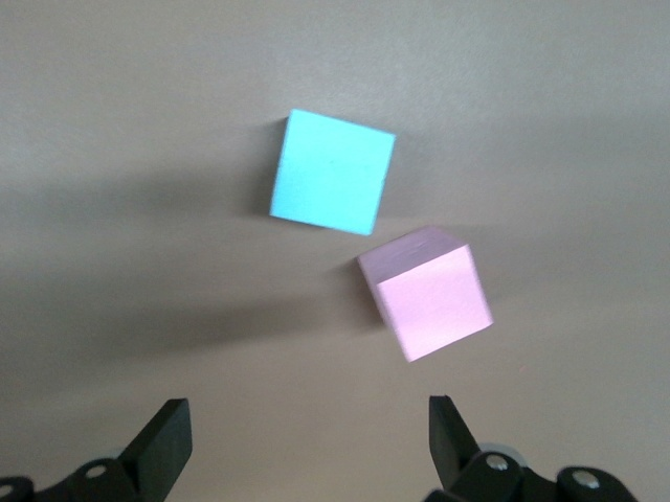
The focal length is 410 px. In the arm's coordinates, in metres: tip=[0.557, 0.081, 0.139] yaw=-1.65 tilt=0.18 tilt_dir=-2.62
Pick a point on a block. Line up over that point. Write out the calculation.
Block: pixel (333, 161)
Going straight down, the gripper lands at: (300, 282)
Error right in the picture ~ 0.020 m
Error up in the picture ~ 0.091 m
Picture right, in the arm's axes = (cos(yaw), sin(yaw)) = (cos(-1.65), sin(-1.65)) = (-0.079, -0.997)
Picture up, in the arm's axes = (-sin(yaw), cos(yaw)) = (0.997, -0.079)
Move = error right * picture right + error up * picture up = 0.020 * (-0.079, -0.997) + 0.091 * (0.997, -0.079) = (0.089, -0.027) m
New position = tip + move = (0.557, 0.081) + (0.089, -0.027) = (0.646, 0.054) m
Length of the move = sqrt(0.089**2 + (-0.027)**2) = 0.093 m
Lined up before moving (within 0.02 m)? 0.093 >= 0.02, so no
